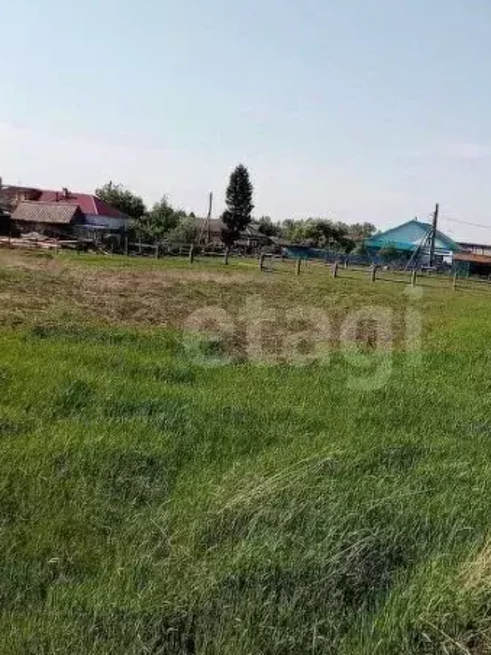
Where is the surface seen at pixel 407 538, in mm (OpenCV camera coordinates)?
(955, 1241, 4320)

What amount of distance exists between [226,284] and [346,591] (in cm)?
2384

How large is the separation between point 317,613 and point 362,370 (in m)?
7.05

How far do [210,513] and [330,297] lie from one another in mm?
20564

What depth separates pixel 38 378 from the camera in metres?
8.10

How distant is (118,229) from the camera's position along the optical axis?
73.3 meters

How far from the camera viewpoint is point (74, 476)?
17.4 feet

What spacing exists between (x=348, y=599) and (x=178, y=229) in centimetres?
6771

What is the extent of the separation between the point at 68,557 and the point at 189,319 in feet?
37.9

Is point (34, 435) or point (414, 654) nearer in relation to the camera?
point (414, 654)

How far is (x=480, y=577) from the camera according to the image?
11.7 ft

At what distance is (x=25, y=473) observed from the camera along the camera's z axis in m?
5.24

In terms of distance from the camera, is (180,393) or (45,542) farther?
(180,393)

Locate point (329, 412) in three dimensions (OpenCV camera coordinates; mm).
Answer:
(852, 857, 7477)

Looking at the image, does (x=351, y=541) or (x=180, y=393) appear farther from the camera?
(x=180, y=393)

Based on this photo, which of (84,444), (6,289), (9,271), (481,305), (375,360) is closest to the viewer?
(84,444)

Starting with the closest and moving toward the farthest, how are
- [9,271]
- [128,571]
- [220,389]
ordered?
[128,571] → [220,389] → [9,271]

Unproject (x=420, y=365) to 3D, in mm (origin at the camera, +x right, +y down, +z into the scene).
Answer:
(2626, 577, 10970)

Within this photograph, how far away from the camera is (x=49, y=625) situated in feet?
11.1

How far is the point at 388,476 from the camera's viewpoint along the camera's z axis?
5.40 m

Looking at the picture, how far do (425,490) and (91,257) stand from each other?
37838mm

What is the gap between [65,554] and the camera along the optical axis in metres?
4.15

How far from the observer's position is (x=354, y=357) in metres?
11.8
